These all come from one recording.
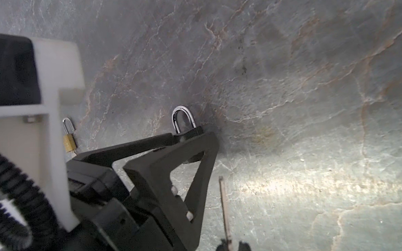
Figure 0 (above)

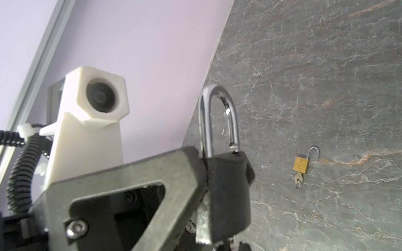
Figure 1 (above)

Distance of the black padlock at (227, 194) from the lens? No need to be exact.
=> The black padlock at (227, 194) lies at roughly 0.09 meters from the camera.
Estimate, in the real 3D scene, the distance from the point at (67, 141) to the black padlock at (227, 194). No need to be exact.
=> distance from the point at (67, 141) to the black padlock at (227, 194) is roughly 0.11 meters
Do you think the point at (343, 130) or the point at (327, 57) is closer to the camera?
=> Looking at the point at (343, 130) and the point at (327, 57), what sits nearer the lens is the point at (343, 130).
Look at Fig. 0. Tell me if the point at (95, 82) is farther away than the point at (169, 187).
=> yes
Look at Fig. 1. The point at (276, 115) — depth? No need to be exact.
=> The image puts the point at (276, 115) at a depth of 0.48 meters.
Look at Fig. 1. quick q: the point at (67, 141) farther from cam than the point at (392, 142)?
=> no
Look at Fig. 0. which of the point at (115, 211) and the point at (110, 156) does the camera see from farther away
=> Between the point at (110, 156) and the point at (115, 211), the one that lies farther from the camera is the point at (110, 156).
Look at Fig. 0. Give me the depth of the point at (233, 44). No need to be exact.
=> Relative to the camera, the point at (233, 44) sits at a depth of 0.17 meters.
